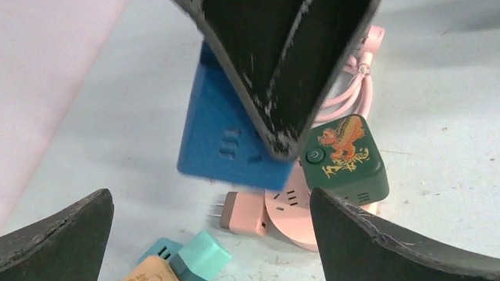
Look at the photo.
Q1. open gripper how much for the plug at pixel (245, 220)?
A1. 0.048 m.

Q2. Which is nearest the camera out of the plug at pixel (245, 220) and the blue cube socket at pixel (225, 154)?
A2. The blue cube socket.

